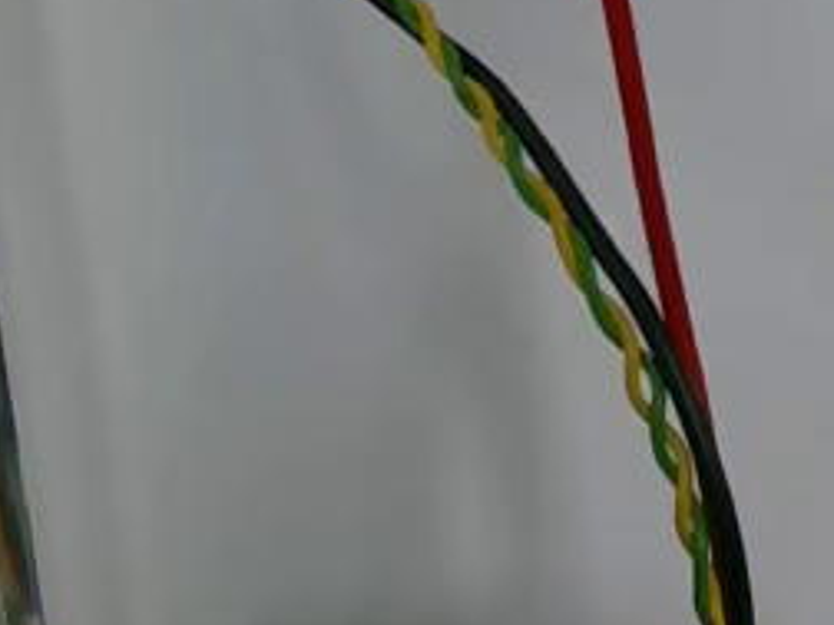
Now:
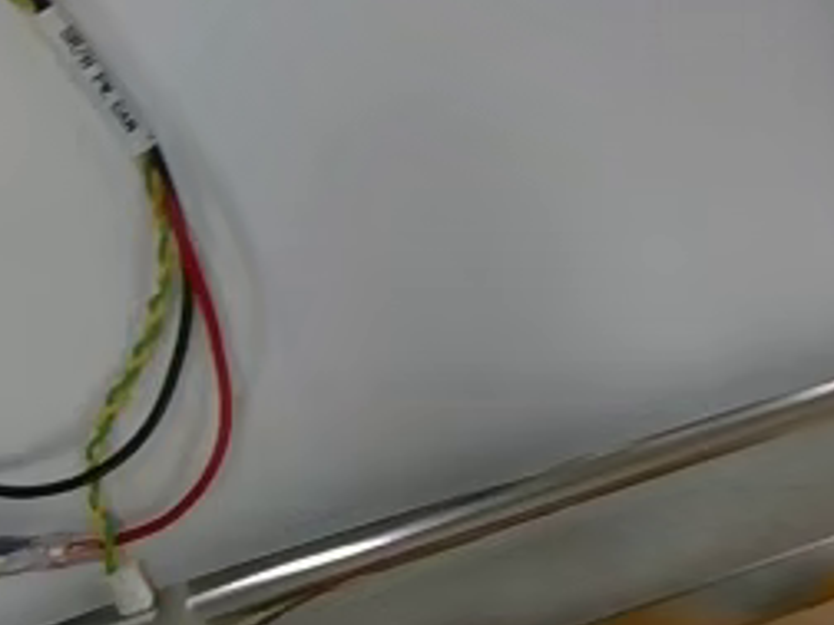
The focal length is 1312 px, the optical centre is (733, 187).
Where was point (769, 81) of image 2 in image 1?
out of view
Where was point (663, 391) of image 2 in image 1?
out of view
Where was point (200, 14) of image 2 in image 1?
out of view
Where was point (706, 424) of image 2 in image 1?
out of view
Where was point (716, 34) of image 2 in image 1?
out of view
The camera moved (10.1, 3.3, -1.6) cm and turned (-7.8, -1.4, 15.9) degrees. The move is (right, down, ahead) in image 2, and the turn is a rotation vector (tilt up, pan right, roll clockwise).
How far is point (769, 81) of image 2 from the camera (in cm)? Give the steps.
Match in image 1: out of view, so can't triangulate
Depth by eye ≈ 20.6 cm
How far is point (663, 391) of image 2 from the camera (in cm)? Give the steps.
Match in image 1: out of view, so can't triangulate
Depth by eye ≈ 22.2 cm
